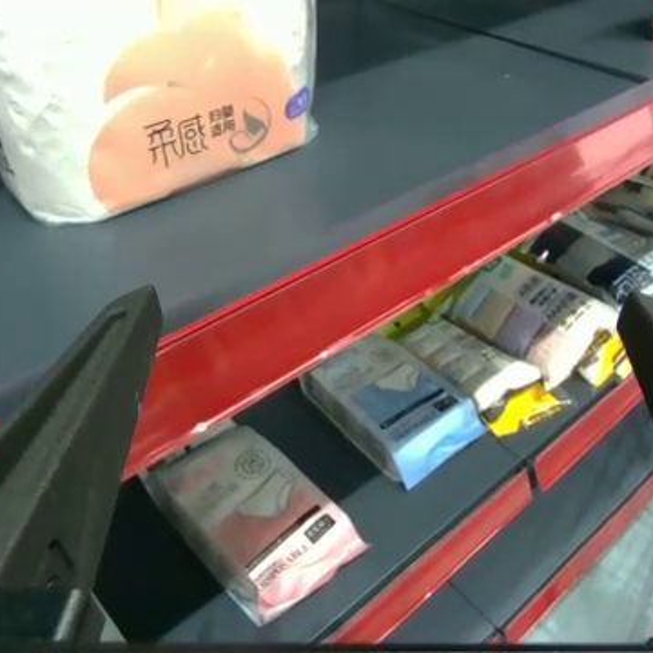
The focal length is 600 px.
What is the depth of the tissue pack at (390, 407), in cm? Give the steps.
Actual size ≈ 12.6 cm
Edge pixels: (355, 443), (429, 369)
Size in pixels = sqrt((429 - 355)^2 + (443 - 369)^2) = 105 px
Distance = focal length * actual size / size in pixels = 600 * 12.6 / 105 = 72.0 cm
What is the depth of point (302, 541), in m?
0.573
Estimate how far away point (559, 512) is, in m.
1.041
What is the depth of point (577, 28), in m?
0.473
